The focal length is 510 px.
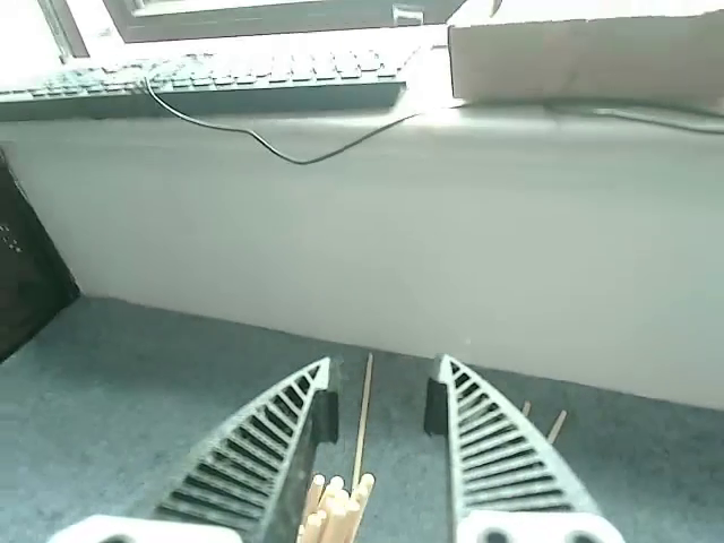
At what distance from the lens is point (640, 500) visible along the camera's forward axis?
38.9 cm

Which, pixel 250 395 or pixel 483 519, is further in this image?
pixel 250 395

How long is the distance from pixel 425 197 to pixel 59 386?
49.8 centimetres

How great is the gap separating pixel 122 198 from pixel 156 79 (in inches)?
6.81

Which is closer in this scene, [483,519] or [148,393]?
[483,519]

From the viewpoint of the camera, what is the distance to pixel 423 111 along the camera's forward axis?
0.36 metres

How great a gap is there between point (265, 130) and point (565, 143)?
23.9 cm

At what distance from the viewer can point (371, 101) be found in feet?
1.28

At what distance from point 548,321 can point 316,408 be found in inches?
15.26

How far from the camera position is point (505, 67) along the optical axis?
334 millimetres

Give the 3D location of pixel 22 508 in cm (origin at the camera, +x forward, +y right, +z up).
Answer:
(47.9, -33.6, -22.4)

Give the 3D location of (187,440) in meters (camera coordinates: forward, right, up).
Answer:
(0.509, -0.189, -0.168)

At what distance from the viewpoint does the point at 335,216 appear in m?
0.48

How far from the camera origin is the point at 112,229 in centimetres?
64.2

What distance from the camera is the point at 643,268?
39.0 centimetres

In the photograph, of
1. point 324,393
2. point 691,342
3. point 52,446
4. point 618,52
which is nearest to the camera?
point 324,393

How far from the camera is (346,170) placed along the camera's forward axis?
436 mm

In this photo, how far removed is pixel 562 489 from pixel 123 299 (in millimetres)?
759

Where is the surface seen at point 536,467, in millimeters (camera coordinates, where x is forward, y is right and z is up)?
(92, 29, -35)

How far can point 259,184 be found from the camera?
49.5 centimetres

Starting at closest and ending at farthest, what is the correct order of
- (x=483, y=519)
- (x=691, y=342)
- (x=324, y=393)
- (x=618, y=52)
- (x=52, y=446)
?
1. (x=483, y=519)
2. (x=324, y=393)
3. (x=618, y=52)
4. (x=691, y=342)
5. (x=52, y=446)

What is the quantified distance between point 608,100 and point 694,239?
0.12 meters
